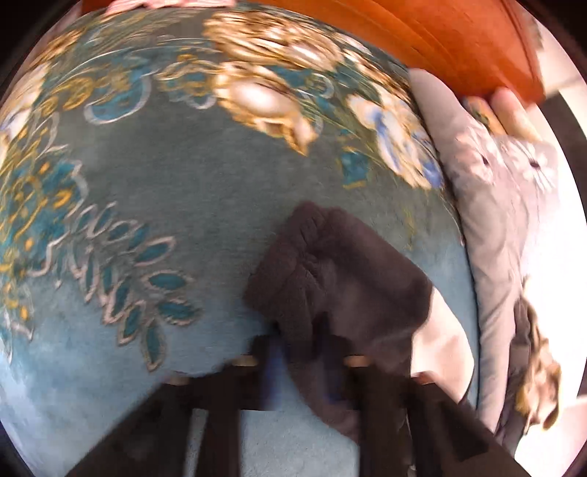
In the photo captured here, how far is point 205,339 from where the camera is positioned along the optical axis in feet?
0.34

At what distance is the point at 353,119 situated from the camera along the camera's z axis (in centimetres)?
20.9

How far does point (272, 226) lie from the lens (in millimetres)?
138

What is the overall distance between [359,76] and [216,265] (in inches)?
13.34

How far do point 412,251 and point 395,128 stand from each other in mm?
180

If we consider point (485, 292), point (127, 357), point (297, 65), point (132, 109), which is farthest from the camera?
point (485, 292)

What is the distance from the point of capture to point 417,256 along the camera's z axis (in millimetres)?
207

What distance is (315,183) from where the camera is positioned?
0.16 metres

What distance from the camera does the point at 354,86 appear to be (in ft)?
0.76

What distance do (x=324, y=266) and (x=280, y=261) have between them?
28 millimetres

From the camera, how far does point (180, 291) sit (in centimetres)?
10.5

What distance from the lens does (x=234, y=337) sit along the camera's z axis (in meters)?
0.11

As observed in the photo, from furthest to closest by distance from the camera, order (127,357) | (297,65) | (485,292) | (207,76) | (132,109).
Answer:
(485,292) → (297,65) → (207,76) → (132,109) → (127,357)

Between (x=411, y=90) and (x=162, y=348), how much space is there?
20.02 inches

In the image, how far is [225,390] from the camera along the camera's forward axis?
62mm

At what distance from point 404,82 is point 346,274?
459 mm

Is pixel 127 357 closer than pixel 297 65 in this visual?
Yes

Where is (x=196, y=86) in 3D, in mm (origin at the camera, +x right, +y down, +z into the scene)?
(-82, -140, 131)

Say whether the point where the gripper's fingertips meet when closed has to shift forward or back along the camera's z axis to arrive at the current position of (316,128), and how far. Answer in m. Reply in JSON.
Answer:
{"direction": "forward", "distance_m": 0.048}

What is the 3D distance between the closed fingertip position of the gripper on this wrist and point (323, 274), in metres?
0.03

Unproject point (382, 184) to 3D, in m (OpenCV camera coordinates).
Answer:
(0.084, -0.073, 0.203)

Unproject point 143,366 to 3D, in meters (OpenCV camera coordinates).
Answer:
(-0.078, 0.055, 0.085)

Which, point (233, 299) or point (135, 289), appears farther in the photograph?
point (233, 299)

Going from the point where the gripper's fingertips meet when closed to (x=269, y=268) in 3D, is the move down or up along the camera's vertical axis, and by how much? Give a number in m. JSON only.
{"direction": "up", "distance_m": 0.029}

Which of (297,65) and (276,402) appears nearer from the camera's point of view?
(276,402)

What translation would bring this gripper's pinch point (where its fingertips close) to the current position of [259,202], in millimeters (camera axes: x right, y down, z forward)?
(-23, -70, 7)

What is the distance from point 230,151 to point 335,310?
12.5 cm
